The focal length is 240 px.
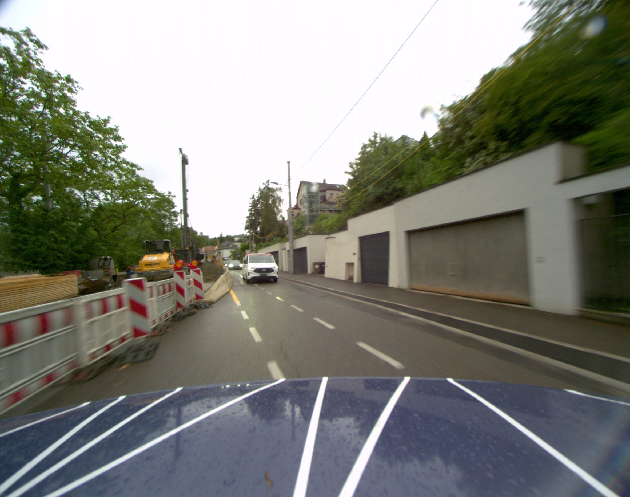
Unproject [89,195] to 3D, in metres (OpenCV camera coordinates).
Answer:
(-21.15, -5.00, 24.12)

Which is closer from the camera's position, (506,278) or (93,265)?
(506,278)

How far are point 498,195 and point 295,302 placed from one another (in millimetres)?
6991

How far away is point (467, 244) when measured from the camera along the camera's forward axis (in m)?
6.74

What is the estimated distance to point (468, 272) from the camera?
6.75 m

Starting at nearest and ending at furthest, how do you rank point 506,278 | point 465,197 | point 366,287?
point 506,278
point 465,197
point 366,287

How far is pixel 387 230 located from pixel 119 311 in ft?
30.0

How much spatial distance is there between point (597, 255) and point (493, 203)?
2277mm

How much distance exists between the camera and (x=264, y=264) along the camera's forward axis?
1571cm

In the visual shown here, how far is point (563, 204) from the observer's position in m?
4.57

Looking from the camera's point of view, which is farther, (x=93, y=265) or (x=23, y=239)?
(x=93, y=265)

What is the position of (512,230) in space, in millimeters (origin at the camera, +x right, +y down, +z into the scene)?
(4753, -425, 5617)

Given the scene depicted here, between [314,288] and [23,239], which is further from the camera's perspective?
[23,239]

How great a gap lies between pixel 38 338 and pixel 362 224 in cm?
1103

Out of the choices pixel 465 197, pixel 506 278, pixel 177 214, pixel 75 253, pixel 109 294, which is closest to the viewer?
pixel 506 278

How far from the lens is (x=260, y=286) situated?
14.3 metres

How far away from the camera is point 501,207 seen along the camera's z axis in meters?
5.70

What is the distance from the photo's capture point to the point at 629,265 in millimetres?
4697

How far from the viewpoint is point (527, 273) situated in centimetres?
530

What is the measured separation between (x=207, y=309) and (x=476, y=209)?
28.0 ft

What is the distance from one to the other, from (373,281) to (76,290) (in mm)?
13611

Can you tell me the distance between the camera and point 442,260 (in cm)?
763

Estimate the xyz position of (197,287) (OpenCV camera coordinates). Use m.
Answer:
(-3.82, 1.30, 8.12)
